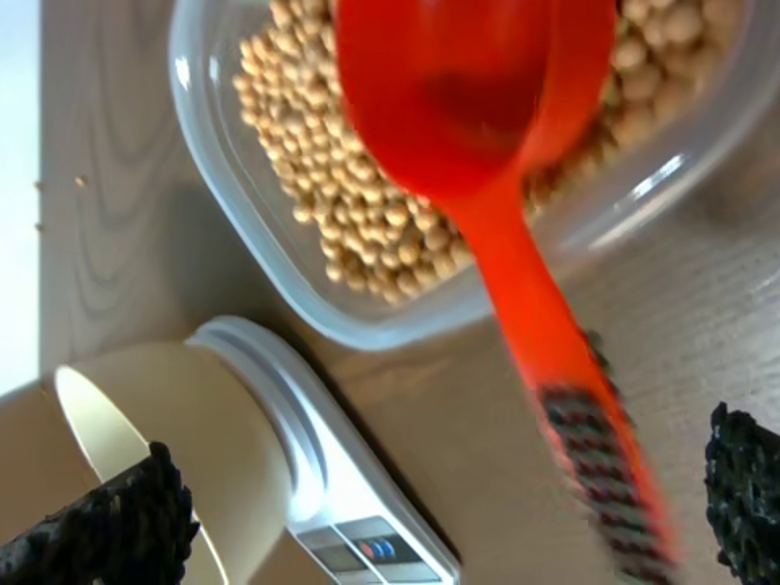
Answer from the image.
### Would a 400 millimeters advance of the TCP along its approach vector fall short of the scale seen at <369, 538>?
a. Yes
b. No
b

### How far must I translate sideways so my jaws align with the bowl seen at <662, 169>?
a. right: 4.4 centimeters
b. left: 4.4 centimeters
a

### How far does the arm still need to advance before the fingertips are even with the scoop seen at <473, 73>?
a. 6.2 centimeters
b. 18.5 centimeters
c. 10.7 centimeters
a

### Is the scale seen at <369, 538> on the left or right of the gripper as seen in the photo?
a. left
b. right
a

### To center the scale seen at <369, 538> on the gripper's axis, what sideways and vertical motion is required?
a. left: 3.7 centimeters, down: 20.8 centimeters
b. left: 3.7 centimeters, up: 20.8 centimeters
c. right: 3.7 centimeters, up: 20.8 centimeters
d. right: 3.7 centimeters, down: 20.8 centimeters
a

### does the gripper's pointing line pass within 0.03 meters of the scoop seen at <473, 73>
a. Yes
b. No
b

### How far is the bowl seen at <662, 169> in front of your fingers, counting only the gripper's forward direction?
2.6 centimeters

